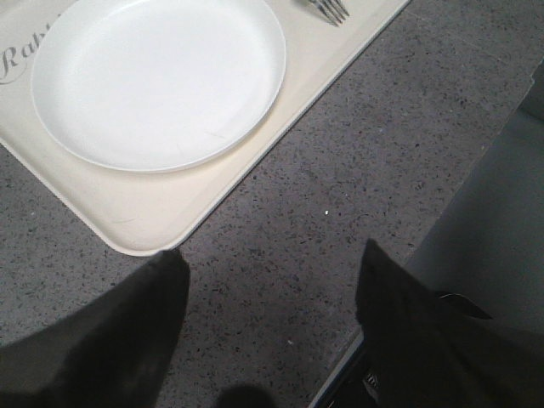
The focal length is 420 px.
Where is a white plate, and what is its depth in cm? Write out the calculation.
Pixel: (148, 85)
Opposite edges: (31, 85), (280, 85)
Span in pixels = 280 − 31 = 249 px
True span ≈ 17.7 cm
Distance = focal length × true span / span in pixels = 420 × 17.7 / 249 = 29.9 cm
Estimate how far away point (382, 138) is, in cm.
29.5
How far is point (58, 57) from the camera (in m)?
0.321
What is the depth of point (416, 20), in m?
0.338
